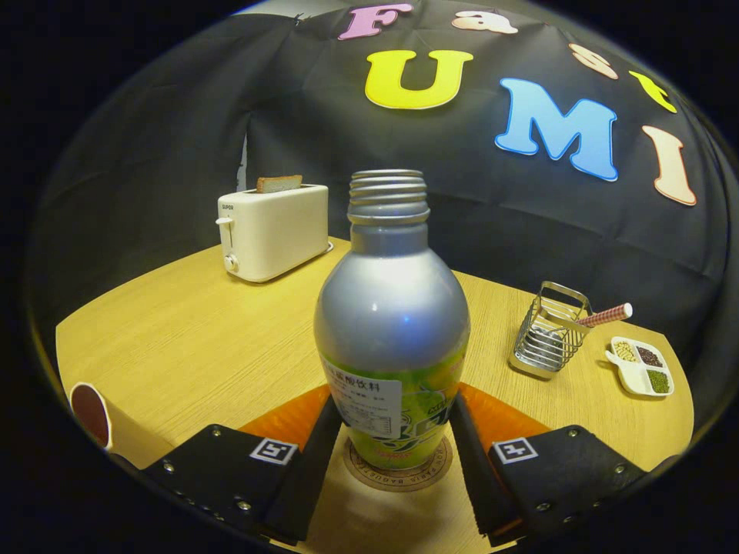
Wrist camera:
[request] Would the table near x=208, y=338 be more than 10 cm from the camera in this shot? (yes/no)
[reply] yes
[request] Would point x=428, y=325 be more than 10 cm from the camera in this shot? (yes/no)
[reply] no
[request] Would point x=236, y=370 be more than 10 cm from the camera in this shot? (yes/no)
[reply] yes
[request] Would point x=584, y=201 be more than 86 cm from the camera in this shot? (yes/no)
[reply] no
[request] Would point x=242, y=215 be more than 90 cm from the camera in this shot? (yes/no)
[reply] no
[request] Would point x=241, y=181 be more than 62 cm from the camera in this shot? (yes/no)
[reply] yes
